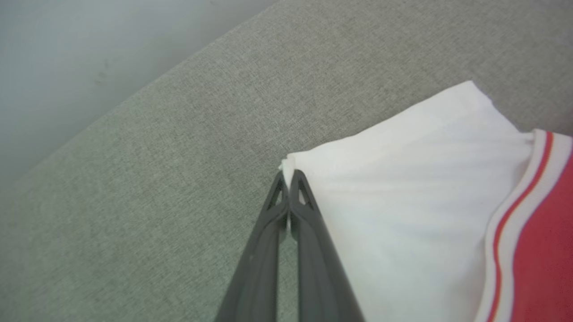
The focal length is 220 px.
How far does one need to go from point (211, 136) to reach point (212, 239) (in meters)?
0.06

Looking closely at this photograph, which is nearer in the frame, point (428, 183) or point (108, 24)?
point (428, 183)

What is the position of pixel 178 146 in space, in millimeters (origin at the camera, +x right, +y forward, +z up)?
(-69, 139, 15)

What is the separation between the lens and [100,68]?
27.8 cm

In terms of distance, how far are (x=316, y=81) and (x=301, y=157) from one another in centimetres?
5.3

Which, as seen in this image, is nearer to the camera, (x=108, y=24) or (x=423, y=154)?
(x=423, y=154)

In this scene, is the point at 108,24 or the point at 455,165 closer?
the point at 455,165

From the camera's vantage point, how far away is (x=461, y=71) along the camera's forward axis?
0.446 ft

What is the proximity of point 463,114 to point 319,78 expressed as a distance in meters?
0.09

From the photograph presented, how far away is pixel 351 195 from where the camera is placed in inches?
4.72

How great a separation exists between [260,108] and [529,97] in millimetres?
168

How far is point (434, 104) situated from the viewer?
129 mm

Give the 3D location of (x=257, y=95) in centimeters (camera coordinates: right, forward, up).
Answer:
(-1.9, 14.3, 4.9)

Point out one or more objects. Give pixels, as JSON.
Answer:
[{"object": "white sleeve", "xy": [403, 210]}]

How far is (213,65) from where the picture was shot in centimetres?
15.3

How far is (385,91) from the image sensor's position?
137 millimetres

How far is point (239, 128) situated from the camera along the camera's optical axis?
139mm

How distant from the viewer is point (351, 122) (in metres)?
0.13
